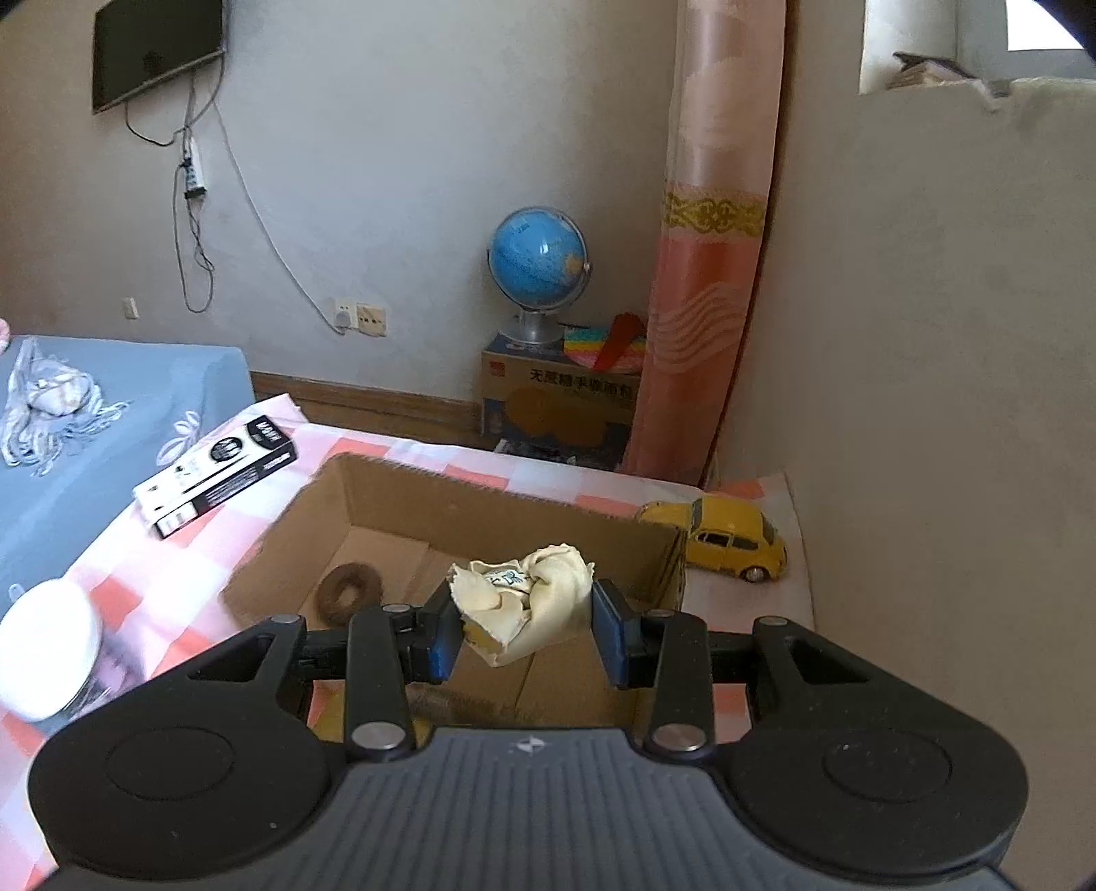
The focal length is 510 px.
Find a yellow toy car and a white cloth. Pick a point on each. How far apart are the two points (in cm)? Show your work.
Yellow toy car: pixel (732, 536), depth ~ 32.5 cm
White cloth: pixel (519, 607), depth ~ 12.3 cm
Offset across the image ~ 14.0 cm
Depth offset = 32.5 - 12.3 = 20.2 cm
Straight-line distance = sqrt(offset across the image**2 + depth offset**2) = sqrt(14.0**2 + 20.2**2) = 24.6 cm
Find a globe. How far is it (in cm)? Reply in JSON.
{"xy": [538, 258], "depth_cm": 91.1}
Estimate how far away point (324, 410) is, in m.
1.461
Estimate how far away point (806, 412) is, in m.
0.416
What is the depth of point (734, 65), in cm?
46.5
